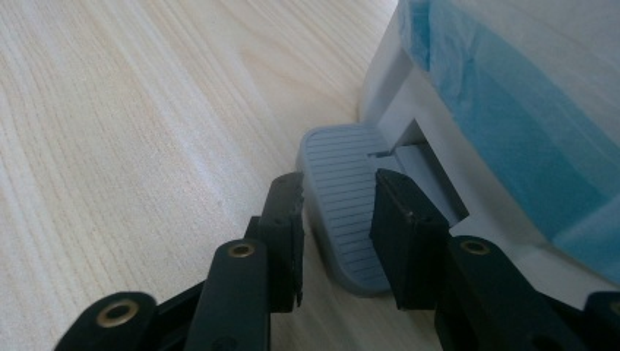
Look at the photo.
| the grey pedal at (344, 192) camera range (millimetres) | 118 |
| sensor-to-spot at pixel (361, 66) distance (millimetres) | 186 |
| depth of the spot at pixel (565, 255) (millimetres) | 65 |
